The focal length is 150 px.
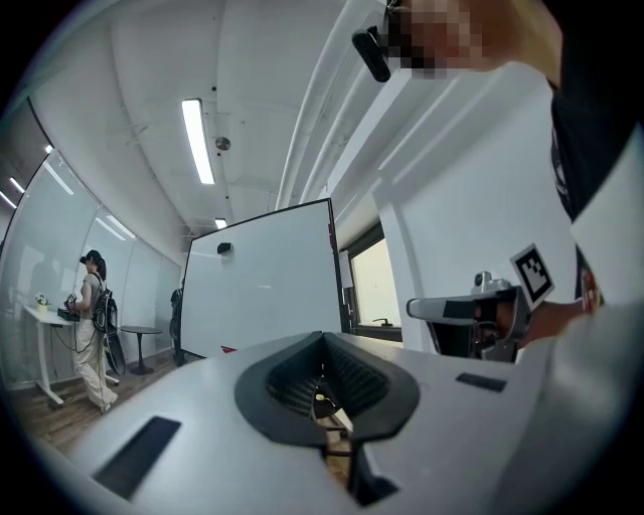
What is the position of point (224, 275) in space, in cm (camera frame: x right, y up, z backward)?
(-60.6, -11.3, -86.3)

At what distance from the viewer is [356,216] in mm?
1168

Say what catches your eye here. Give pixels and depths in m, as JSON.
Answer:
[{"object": "whiteboard", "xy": [263, 286], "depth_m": 0.772}]

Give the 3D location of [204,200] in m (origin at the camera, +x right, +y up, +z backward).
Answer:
(-2.531, 1.236, -2.725)

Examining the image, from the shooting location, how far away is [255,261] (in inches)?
32.75

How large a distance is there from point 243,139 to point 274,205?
1528 millimetres

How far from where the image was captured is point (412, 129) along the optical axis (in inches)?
24.08

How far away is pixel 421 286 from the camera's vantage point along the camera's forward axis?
23.72 inches

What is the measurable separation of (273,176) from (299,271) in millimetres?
2398

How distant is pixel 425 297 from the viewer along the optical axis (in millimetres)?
584

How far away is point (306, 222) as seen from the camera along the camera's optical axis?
82.3 cm

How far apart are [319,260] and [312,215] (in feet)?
0.866

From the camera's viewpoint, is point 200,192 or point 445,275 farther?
point 200,192

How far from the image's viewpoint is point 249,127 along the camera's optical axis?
159.6 cm

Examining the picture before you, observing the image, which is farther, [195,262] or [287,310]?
[195,262]

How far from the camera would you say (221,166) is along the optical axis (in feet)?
6.848

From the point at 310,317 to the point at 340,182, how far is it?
97.2cm

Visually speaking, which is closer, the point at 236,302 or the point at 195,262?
the point at 236,302
